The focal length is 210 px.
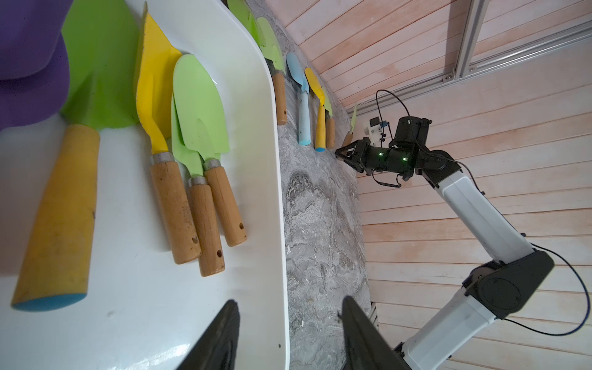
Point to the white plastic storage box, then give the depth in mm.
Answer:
(272, 205), 222 mm

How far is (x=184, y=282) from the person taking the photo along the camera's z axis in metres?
0.193

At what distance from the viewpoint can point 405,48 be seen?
1.906 ft

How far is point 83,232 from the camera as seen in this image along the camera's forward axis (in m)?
0.117

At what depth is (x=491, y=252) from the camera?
40.2 cm

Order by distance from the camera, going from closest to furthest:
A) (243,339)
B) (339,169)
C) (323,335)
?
1. (243,339)
2. (323,335)
3. (339,169)

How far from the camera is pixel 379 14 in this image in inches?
18.70

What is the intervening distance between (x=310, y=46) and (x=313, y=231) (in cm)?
44.3

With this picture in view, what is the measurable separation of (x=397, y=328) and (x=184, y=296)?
81.7 centimetres

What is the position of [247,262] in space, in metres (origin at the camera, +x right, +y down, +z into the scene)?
(-0.048, 0.075, 0.226)

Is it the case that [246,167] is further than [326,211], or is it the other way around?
[326,211]

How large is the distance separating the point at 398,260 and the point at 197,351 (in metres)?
0.826

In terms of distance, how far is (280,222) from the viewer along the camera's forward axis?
21.7 centimetres

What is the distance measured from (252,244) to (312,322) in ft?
0.812

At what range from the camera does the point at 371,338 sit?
6.8 centimetres

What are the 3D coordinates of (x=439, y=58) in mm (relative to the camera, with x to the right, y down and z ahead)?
(454, -373, 631)

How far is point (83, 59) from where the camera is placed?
0.149 meters

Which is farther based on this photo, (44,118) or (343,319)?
(44,118)
